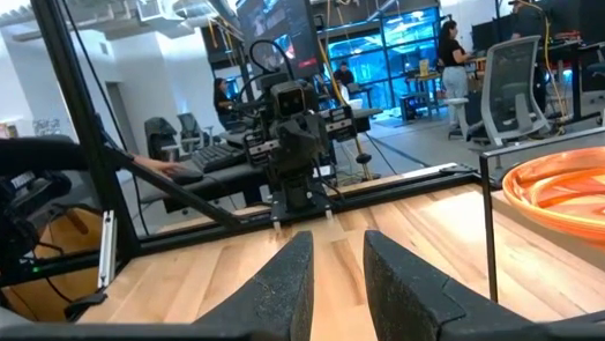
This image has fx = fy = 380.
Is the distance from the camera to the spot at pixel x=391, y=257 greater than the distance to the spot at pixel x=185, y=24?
nope
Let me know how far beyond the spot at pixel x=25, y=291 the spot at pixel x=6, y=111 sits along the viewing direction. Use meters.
2.96 metres
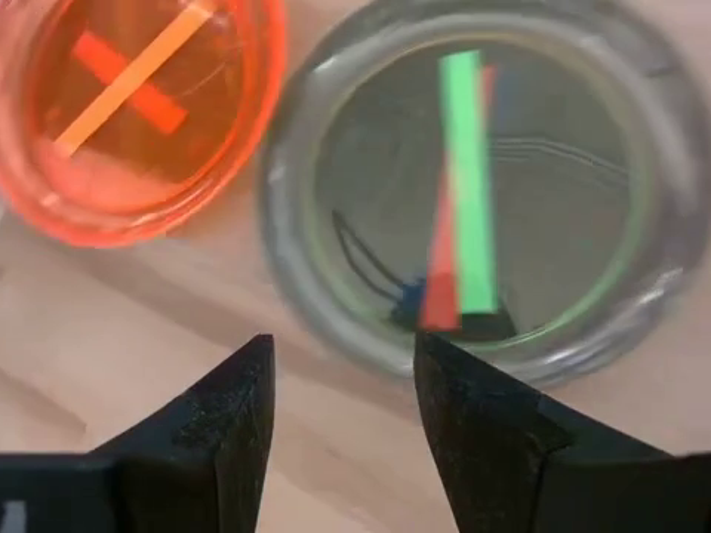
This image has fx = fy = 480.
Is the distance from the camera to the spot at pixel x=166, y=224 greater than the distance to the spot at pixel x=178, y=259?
nope
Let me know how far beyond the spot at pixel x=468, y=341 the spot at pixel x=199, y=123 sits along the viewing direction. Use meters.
0.03 metres
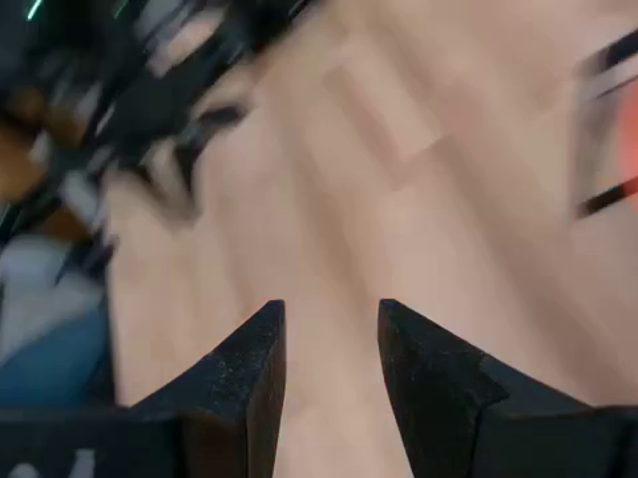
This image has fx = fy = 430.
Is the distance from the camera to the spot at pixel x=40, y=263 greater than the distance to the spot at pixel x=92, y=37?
yep
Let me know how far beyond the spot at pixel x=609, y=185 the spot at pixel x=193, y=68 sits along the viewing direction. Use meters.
0.30 metres
